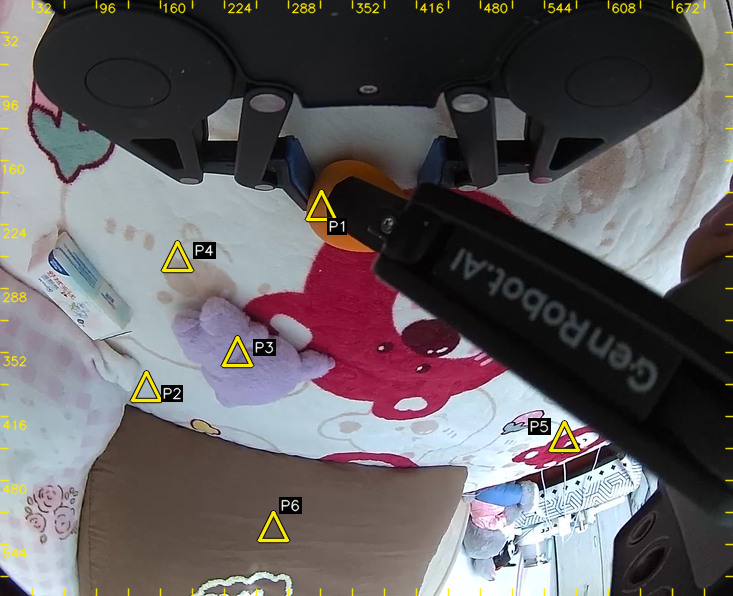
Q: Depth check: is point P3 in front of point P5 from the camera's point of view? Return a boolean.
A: True
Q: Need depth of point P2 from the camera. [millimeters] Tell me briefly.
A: Around 271 mm.
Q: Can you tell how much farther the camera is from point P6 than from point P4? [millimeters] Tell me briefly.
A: About 147 mm.
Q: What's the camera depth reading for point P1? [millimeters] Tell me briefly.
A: It's roughly 128 mm from the lens.
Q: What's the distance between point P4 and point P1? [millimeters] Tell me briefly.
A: It comes to 107 mm.
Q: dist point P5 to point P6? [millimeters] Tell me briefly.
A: That's roughly 516 mm.
